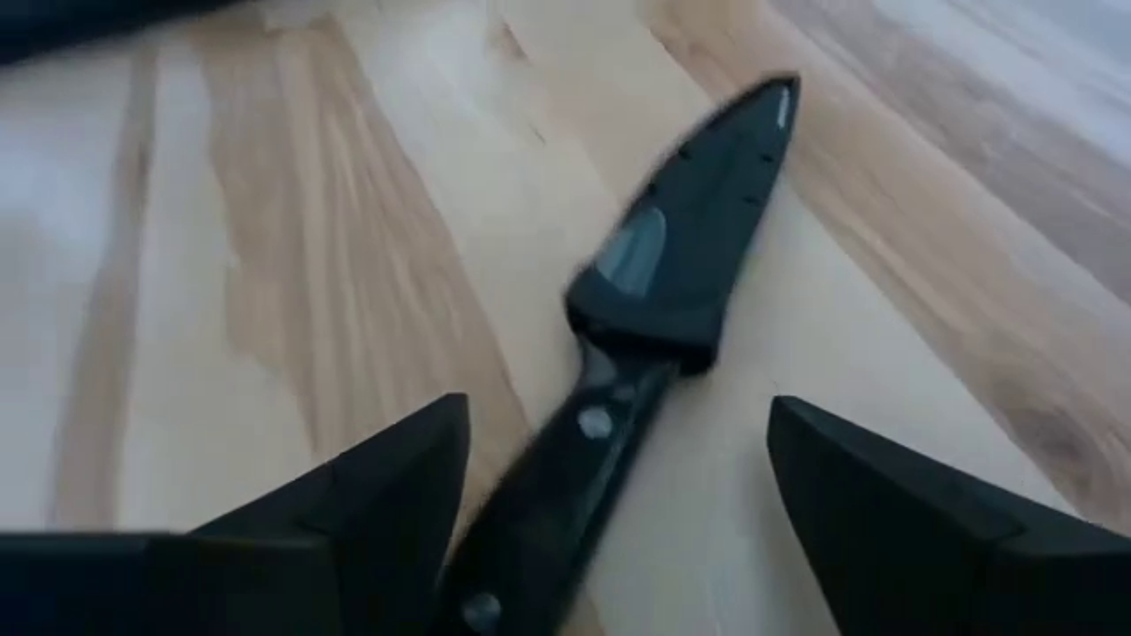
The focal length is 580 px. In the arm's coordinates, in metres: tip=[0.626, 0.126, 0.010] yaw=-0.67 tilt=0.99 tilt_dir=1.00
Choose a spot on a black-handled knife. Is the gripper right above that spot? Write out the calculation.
Black-handled knife: pixel (617, 382)
Going straight down, the gripper lands at: (623, 420)
Gap right in the image ≈ -0.001 m
Gap up in the image ≈ 0.007 m
Image right, in the arm's axes = (cos(yaw), sin(yaw)) = (cos(-0.67), sin(-0.67)) = (0.784, -0.621)
Image up, in the arm's axes = (-sin(yaw), cos(yaw)) = (0.621, 0.784)
Move = gap right · image right + gap up · image up = -0.001 · (0.784, -0.621) + 0.007 · (0.621, 0.784) = (0.004, 0.006) m
New position = tip + move = (0.626, 0.126) + (0.004, 0.006) = (0.630, 0.132) m
Distance to move = √(0.004² + 0.006²) = 0.007 m
Lined up (within 0.02 m)? 0.007 < 0.02, so yes
